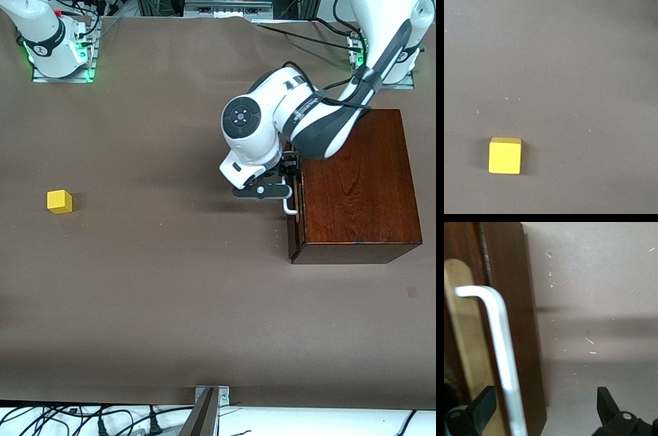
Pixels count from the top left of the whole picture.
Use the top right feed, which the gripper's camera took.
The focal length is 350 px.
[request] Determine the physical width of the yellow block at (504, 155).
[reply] ~5.3 centimetres.
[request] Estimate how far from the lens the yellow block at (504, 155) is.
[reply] ~55.6 centimetres.
